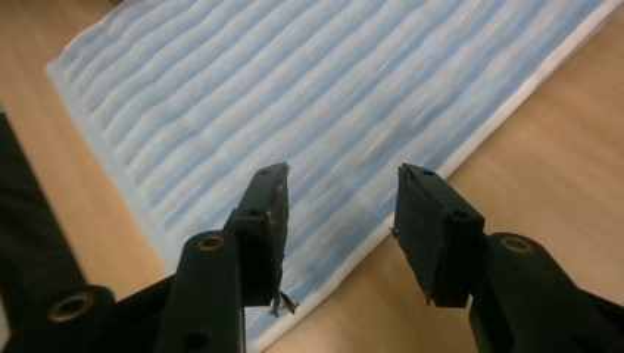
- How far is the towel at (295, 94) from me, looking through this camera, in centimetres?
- about 19cm
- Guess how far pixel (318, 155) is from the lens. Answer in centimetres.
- about 17cm
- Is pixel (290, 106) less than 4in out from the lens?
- nope
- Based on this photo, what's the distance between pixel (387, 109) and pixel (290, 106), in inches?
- about 2in
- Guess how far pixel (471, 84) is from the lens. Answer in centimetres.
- about 17cm
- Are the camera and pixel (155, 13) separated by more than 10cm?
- yep
